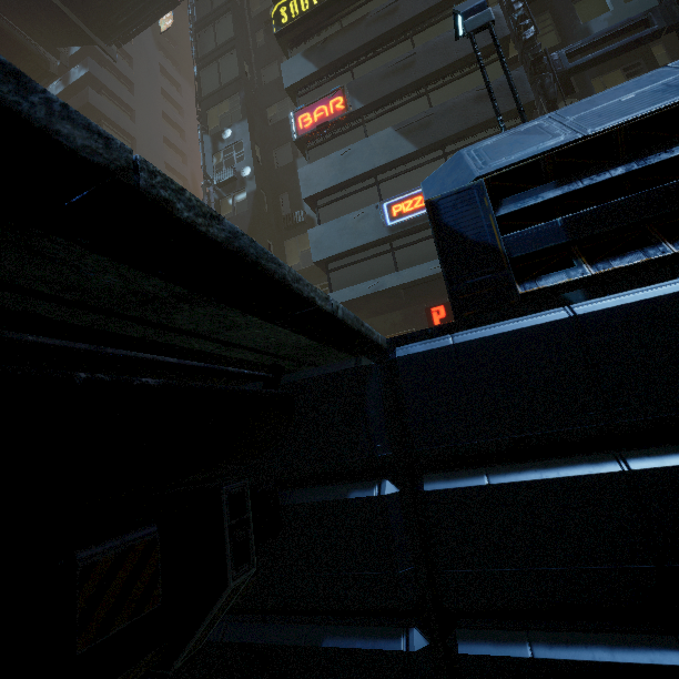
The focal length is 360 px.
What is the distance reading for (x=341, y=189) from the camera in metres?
14.9

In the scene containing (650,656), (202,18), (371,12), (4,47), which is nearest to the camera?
(650,656)

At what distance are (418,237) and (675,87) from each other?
10.5 meters

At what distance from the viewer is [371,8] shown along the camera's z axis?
52.8 ft

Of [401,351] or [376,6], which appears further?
[376,6]

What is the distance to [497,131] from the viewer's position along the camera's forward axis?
12.9 meters

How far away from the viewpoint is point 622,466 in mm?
2074

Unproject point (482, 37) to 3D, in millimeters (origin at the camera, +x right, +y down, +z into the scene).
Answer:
(5303, -11258, 13459)

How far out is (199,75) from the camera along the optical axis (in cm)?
2145

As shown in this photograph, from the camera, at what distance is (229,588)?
1926 millimetres

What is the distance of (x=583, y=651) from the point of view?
1995 mm

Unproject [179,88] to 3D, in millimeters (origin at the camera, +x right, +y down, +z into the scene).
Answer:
(-17490, -27373, 38763)

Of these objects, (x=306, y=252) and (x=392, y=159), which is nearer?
(x=392, y=159)

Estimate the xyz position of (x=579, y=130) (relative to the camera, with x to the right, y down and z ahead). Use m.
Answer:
(2.03, -1.77, 3.06)

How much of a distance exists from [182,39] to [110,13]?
24.8 metres

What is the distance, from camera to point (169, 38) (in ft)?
129

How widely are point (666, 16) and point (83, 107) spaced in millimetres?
34417

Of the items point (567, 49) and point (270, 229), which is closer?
point (567, 49)

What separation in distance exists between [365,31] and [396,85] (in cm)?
348

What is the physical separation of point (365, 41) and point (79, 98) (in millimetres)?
24734

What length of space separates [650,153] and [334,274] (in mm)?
11976

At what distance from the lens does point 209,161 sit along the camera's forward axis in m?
19.9

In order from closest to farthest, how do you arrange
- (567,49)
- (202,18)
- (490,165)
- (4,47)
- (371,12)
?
1. (490,165)
2. (567,49)
3. (371,12)
4. (202,18)
5. (4,47)
